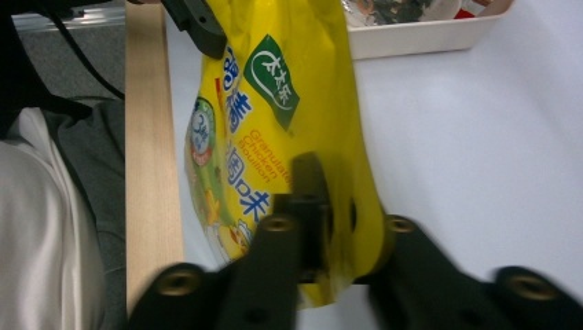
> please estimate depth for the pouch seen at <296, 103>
97 mm.
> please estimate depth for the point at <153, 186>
266 mm.
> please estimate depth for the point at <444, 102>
293 mm.
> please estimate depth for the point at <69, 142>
301 mm.
